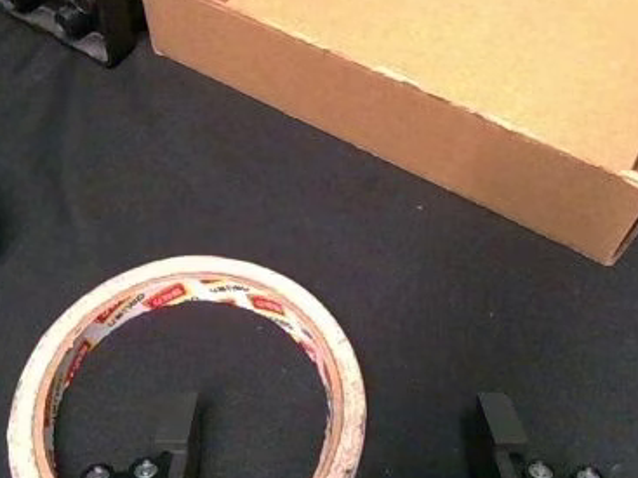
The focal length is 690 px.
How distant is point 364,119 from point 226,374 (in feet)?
0.338

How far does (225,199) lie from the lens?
237 millimetres

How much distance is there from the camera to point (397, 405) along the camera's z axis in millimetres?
193

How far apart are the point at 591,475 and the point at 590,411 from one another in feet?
0.146

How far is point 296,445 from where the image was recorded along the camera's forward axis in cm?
18.4

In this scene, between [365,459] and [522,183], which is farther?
[522,183]

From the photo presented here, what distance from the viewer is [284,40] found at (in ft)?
0.785

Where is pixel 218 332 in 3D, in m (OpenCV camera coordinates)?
(-0.030, 0.028, 0.204)

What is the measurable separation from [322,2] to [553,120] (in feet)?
0.392

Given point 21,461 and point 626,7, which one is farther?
point 626,7

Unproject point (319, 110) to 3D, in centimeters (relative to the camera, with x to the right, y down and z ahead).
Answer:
(0.0, -4.8, 25.3)

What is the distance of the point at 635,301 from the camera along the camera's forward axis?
0.718 ft

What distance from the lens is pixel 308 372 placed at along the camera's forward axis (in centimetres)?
19.7

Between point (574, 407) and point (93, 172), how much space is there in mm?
174

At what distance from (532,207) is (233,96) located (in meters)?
0.123

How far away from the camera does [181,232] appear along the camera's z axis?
227 mm

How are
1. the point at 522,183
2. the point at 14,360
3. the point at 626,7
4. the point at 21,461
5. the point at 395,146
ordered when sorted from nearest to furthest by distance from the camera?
1. the point at 21,461
2. the point at 14,360
3. the point at 522,183
4. the point at 395,146
5. the point at 626,7

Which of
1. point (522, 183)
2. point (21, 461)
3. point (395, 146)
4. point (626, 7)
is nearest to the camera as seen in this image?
point (21, 461)

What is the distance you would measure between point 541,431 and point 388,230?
0.079m

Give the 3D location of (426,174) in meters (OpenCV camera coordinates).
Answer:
(0.038, -0.023, 0.245)

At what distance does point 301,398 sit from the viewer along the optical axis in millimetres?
192

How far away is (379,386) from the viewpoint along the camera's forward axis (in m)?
0.196

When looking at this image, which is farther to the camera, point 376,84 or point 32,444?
point 376,84
